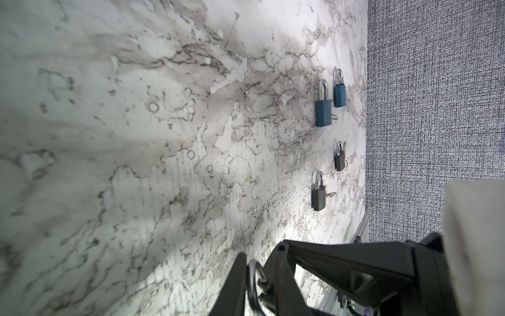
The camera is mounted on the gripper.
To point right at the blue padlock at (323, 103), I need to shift 9.2 cm right and 4.5 cm up.
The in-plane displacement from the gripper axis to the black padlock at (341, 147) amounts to 15.9 cm right and 4.1 cm down.
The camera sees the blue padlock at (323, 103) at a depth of 24.8 cm.
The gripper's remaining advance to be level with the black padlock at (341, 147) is 25.2 cm.
